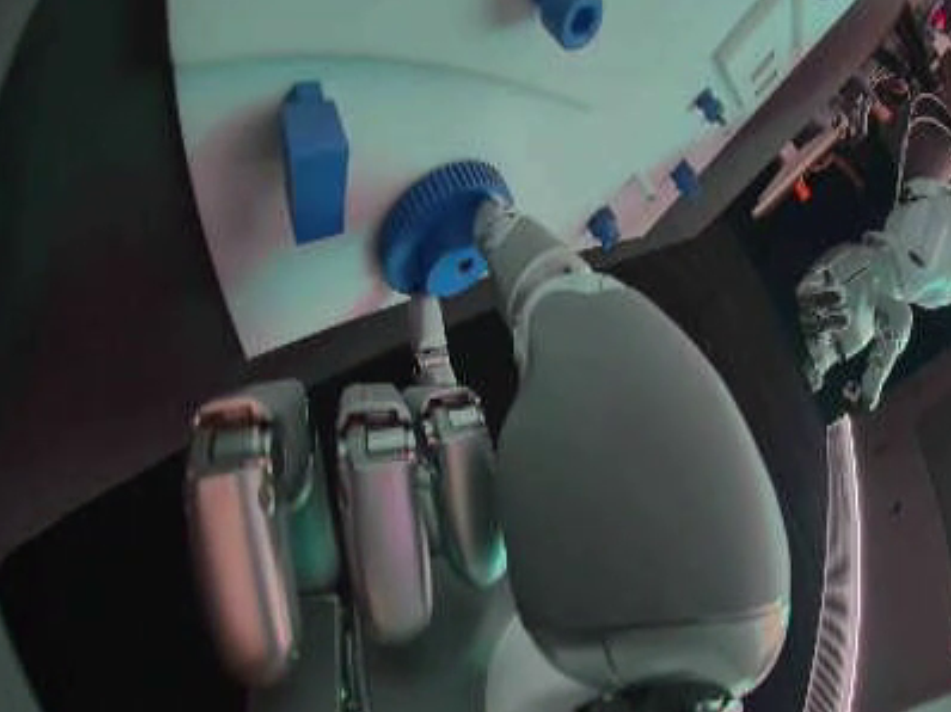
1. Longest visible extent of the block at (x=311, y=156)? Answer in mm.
Approx. 30 mm.
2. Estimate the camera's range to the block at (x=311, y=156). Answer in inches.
Approx. 1.9 in.
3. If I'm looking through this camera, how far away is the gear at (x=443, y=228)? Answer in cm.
Approx. 11.7 cm.
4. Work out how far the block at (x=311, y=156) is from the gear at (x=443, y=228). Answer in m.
Approx. 0.069 m.
